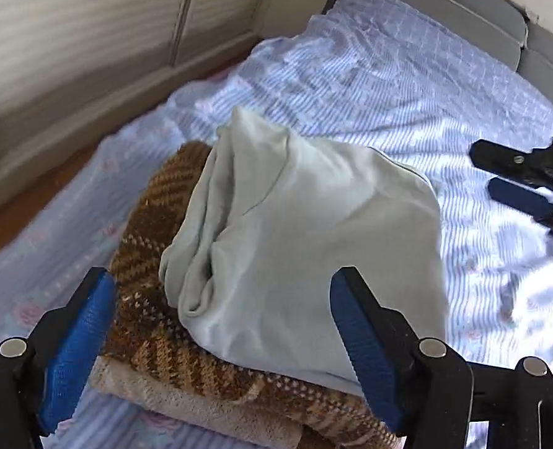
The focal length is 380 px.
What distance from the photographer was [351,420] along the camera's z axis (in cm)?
17.0

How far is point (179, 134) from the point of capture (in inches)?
13.80

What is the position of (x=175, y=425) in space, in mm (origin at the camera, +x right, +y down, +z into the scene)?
(-51, 113, 185)

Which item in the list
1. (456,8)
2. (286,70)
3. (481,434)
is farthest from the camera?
(456,8)

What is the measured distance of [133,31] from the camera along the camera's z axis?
1.024 m

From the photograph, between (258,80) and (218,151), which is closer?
(218,151)

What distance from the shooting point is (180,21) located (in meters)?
1.251

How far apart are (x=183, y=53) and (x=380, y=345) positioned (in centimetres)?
157.5

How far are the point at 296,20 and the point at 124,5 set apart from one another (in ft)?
4.311

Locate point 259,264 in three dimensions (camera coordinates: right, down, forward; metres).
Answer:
(-0.007, 0.018, 0.172)

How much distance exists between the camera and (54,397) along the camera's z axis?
62 mm

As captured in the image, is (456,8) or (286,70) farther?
(456,8)

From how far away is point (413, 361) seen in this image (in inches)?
2.98

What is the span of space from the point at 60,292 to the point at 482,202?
1.624 ft

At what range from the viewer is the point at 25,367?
6.2 centimetres

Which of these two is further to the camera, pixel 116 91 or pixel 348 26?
pixel 116 91

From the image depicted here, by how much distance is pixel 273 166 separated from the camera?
208 mm

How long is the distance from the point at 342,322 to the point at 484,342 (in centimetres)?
27.4

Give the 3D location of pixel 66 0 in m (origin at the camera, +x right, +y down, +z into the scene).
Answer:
(-0.481, -0.515, 0.674)

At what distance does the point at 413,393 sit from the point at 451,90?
103.1 centimetres

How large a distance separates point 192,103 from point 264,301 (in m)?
0.299

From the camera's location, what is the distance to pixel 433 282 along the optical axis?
188 mm

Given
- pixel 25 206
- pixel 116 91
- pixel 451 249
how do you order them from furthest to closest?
pixel 116 91
pixel 25 206
pixel 451 249
